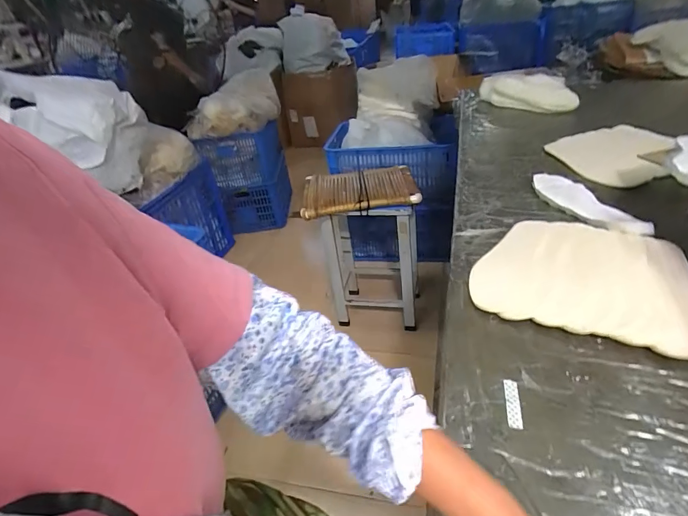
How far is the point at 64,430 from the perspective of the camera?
159 millimetres

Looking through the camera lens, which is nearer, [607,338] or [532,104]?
[607,338]

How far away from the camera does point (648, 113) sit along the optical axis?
129.9 cm

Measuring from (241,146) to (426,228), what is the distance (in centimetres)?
100.4

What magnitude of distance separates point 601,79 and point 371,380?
5.456 ft

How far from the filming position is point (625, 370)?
428mm

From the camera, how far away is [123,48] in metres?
2.059

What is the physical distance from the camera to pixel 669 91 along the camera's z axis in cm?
125.7

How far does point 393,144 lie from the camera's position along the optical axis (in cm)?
160.5

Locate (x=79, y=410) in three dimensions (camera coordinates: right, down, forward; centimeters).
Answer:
(-10.6, 6.1, 16.5)

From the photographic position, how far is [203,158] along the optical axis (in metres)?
1.964

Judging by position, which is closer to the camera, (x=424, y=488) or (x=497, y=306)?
(x=424, y=488)

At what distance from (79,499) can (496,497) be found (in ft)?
0.817

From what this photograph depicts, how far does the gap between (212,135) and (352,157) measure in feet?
2.544

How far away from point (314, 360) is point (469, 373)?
0.229 meters

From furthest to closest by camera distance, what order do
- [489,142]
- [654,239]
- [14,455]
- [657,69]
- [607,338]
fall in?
1. [657,69]
2. [489,142]
3. [654,239]
4. [607,338]
5. [14,455]

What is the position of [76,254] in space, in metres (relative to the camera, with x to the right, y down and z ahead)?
(-0.122, -0.002, 0.185)

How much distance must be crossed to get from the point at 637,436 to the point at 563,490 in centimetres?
10.2

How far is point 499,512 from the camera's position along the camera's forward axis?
10.45 inches

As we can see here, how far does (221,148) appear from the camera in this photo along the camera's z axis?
1.953 m

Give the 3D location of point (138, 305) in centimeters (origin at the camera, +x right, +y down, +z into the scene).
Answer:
(-10.1, 2.3, 19.9)

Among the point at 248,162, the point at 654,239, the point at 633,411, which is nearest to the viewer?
the point at 633,411

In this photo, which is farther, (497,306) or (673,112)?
(673,112)
